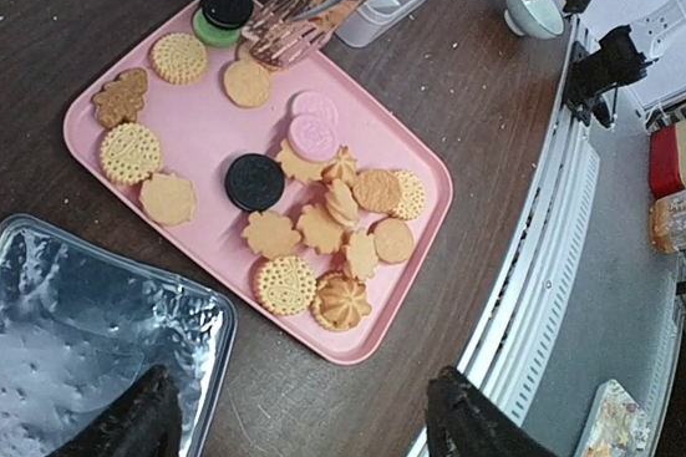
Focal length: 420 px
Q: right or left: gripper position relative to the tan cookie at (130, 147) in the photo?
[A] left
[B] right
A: B
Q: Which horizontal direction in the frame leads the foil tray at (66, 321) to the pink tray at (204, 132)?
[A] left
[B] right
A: B
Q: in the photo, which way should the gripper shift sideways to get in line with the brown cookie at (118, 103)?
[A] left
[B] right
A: A
